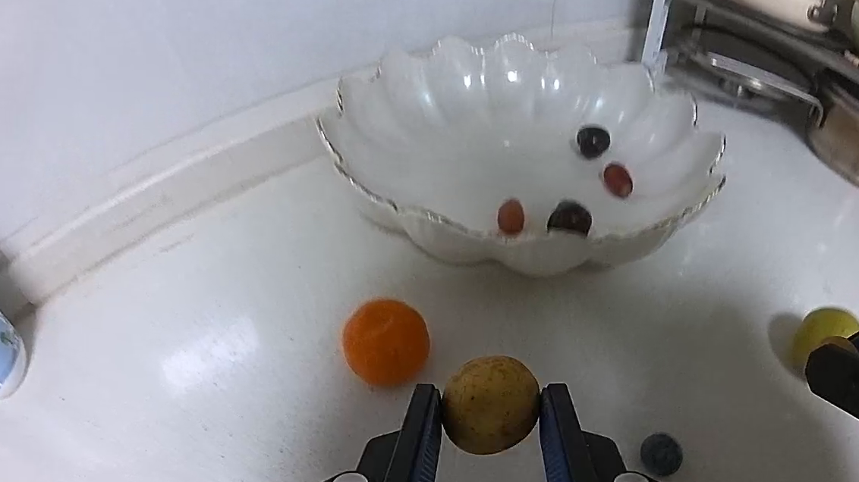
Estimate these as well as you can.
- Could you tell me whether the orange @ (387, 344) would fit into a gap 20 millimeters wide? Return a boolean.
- False
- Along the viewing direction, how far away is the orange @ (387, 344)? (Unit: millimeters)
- Around 219 millimeters.
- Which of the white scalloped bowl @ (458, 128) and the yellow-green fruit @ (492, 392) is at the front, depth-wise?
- The yellow-green fruit.
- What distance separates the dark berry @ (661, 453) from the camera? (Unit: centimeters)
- Around 20.2 centimeters.
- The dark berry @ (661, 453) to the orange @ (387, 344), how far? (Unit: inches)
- Around 5.6 inches.
